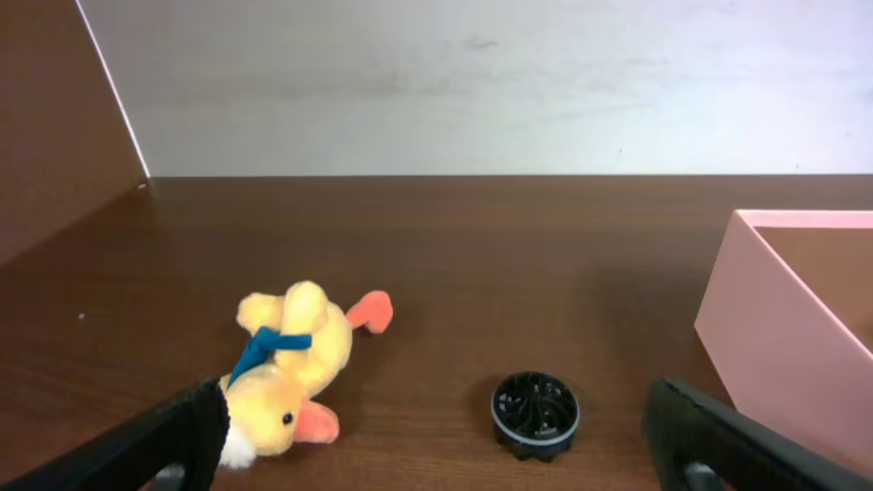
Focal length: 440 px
Input: Coming at the yellow plush duck from the same side as the black ridged disc: is that the left or right in the camera image? Answer in JSON.
Output: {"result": "right"}
Input: Which half of a mirrored copy of this photo contains the yellow plush duck, left or right? Answer in JSON.
Output: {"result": "right"}
